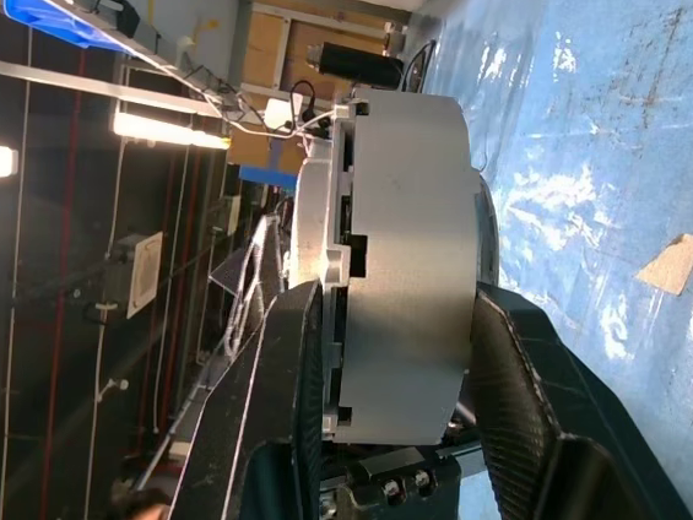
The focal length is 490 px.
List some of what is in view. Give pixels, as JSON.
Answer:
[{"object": "lid", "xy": [317, 264]}]

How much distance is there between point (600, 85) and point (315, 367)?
0.272m

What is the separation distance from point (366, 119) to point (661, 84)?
0.634 feet

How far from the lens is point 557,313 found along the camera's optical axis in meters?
0.275

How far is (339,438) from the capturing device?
10.6cm

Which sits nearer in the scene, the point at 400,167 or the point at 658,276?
the point at 400,167

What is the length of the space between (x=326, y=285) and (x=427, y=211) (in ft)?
0.078

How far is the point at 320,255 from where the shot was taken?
0.328 feet

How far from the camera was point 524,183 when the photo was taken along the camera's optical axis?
1.155 ft

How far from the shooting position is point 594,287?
245mm

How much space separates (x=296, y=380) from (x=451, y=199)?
0.156 ft

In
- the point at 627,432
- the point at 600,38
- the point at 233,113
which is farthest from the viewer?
the point at 233,113

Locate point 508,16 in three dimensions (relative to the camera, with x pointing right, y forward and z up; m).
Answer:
(0.154, 0.453, 0.231)

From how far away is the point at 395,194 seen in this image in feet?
0.307

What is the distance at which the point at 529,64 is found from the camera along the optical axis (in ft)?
1.258

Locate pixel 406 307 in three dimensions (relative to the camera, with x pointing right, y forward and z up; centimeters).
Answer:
(1.1, 9.0, -0.9)

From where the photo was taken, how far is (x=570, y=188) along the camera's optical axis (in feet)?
0.939

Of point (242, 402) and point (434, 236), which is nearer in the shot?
point (242, 402)
